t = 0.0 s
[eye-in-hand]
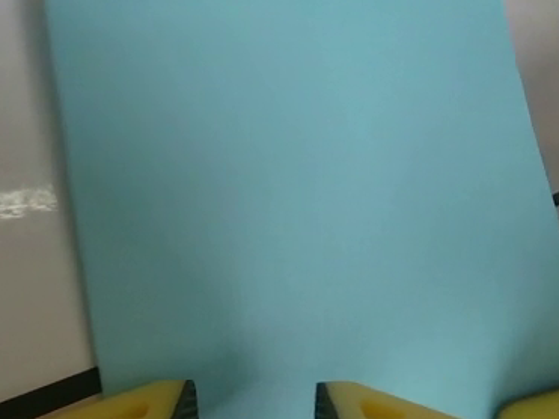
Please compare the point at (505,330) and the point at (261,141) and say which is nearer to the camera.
the point at (261,141)
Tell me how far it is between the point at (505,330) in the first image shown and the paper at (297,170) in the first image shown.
approximately 0.06 meters
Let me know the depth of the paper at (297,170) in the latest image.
approximately 0.11 meters
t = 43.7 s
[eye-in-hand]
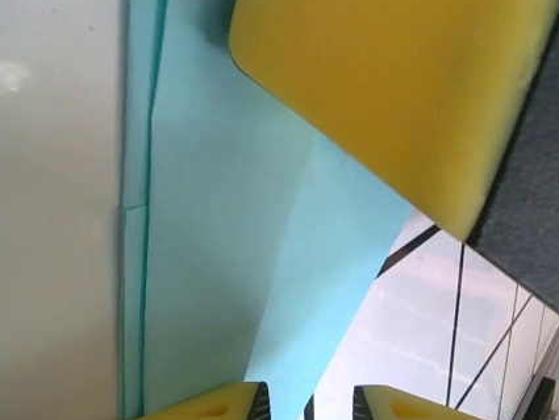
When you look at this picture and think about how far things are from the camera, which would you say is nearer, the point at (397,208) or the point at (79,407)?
the point at (79,407)
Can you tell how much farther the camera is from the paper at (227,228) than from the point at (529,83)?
approximately 0.04 meters
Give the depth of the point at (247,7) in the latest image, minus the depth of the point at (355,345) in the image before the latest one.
-0.05 meters
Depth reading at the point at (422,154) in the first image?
approximately 0.13 meters
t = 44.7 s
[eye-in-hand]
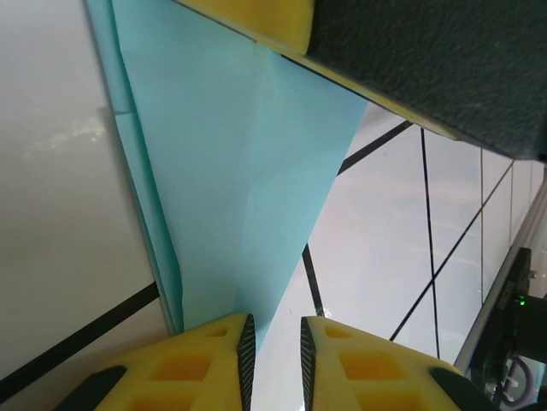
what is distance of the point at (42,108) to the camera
approximately 0.06 meters
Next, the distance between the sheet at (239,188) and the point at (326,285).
approximately 0.06 meters
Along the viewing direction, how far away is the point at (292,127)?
approximately 0.10 meters
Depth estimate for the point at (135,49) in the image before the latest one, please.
approximately 0.07 meters
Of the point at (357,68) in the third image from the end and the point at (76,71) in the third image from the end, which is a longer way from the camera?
the point at (357,68) in the third image from the end
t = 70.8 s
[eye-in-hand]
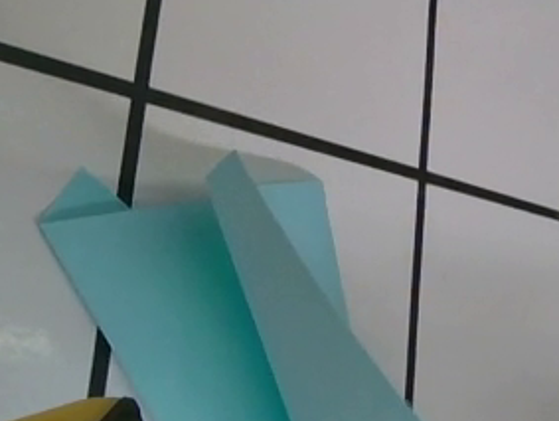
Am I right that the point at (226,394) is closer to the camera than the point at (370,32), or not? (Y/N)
Y
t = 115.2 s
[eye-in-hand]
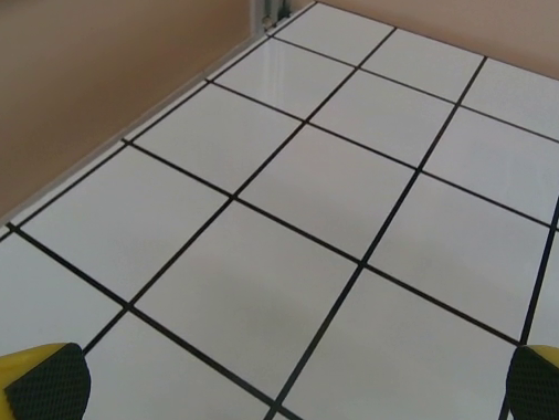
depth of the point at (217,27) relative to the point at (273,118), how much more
approximately 0.08 meters
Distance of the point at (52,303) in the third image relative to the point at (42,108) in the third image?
approximately 0.04 meters
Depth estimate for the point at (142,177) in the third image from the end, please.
approximately 0.07 meters
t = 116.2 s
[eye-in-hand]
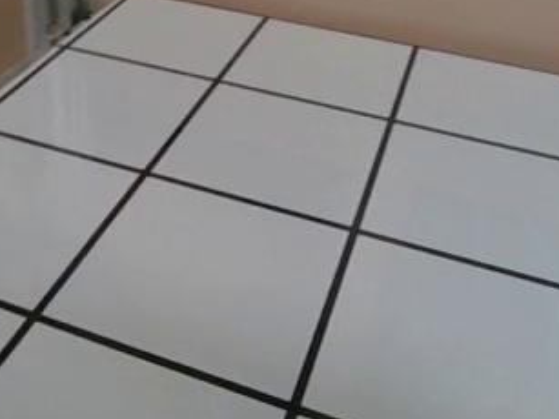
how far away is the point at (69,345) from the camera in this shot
approximately 0.25 meters
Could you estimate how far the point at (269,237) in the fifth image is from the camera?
approximately 0.29 meters
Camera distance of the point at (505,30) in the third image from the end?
approximately 0.28 meters
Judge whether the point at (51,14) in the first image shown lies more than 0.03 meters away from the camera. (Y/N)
Y
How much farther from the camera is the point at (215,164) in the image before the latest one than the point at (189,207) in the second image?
0.25 meters
